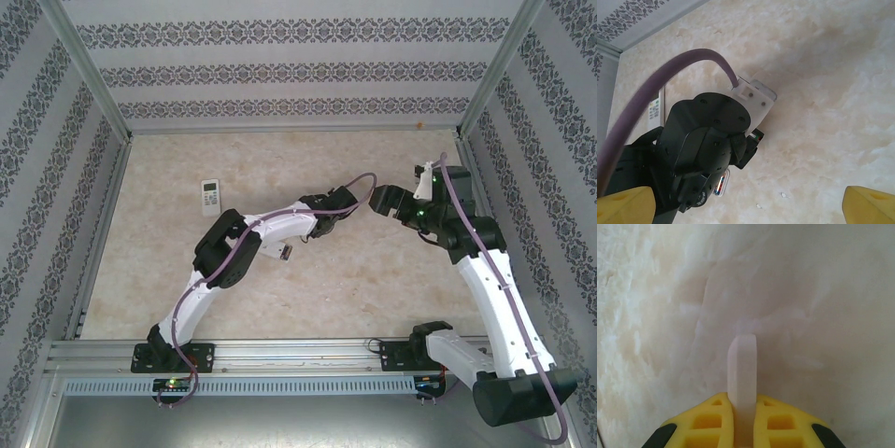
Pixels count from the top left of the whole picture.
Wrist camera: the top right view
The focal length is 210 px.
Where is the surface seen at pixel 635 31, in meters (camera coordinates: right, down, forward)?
(-0.395, -0.290, 0.764)

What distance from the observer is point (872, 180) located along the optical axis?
0.28 m

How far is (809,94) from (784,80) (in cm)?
5.5

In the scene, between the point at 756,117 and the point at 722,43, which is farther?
the point at 722,43

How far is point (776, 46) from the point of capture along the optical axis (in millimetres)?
418

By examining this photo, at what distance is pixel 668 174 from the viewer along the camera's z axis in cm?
19.1

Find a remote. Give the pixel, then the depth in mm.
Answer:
(656, 108), 575 mm

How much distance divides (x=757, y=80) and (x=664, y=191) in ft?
0.55

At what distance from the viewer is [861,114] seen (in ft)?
1.00

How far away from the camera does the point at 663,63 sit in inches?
25.09

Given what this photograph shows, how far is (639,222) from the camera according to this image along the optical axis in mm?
82

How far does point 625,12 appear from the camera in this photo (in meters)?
0.68

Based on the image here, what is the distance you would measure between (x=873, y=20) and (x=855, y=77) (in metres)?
0.09

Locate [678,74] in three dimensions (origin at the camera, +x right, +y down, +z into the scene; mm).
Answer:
(-183, -102, 579)

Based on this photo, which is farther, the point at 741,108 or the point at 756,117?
the point at 756,117

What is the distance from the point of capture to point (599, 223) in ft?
0.20

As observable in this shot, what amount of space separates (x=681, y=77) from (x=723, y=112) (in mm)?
413

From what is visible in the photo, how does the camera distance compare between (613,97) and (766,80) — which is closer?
(766,80)
